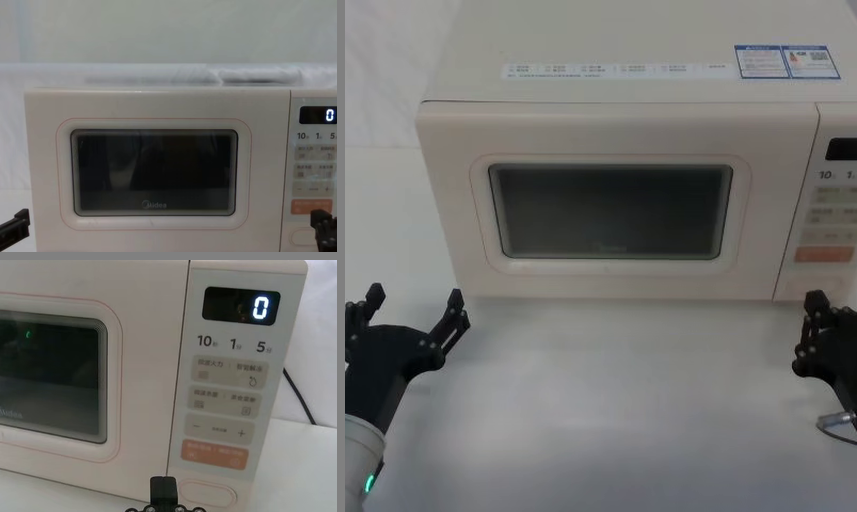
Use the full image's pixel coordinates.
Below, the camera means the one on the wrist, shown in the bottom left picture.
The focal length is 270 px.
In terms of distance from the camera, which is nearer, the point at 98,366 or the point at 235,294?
the point at 235,294

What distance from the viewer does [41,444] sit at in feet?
0.94

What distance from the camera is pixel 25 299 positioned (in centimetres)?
22.7

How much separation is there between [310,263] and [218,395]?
334mm

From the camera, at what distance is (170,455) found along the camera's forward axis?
0.26m

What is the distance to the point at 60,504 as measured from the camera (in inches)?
11.31

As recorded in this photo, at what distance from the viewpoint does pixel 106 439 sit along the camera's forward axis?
0.27 metres

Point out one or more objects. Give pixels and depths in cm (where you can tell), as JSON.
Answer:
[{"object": "display", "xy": [241, 306], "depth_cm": 20.3}, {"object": "orange key", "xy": [215, 453], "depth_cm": 24.9}, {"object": "button", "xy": [207, 494], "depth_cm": 26.6}, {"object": "black cable", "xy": [298, 395]}]

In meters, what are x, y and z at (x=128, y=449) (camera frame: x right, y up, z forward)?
(-0.040, -0.062, 0.265)

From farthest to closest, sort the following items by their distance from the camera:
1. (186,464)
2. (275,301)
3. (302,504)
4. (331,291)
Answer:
(331,291)
(302,504)
(186,464)
(275,301)

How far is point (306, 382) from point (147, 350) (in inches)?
15.19

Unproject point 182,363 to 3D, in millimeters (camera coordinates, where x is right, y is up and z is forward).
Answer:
(11, 19, 225)

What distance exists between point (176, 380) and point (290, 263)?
117 millimetres

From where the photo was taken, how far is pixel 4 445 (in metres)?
0.29

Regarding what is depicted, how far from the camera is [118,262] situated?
0.674ft

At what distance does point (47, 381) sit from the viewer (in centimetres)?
26.1

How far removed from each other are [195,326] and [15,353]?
174 millimetres
